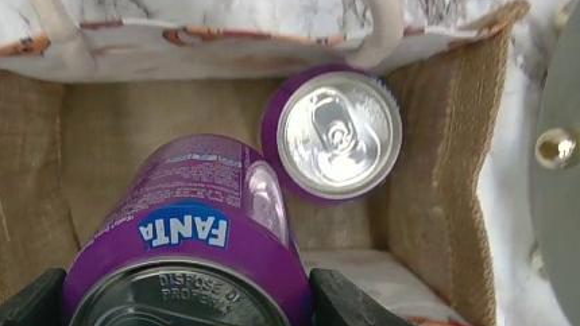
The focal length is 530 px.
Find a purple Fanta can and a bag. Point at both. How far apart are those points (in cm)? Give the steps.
Purple Fanta can: at (188, 299), depth ≈ 11.6 cm
Bag: at (55, 115), depth ≈ 33.0 cm
Difference in the image plane ≈ 12.2 cm
Depth difference = 33.0 − 11.6 = 21.4 cm
Straight-line distance = √(difference in the image plane² + depth difference²) = √(12.2² + 21.4²) = 24.6 cm
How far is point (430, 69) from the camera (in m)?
0.233
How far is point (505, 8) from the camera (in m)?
0.183
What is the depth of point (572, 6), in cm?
31.1
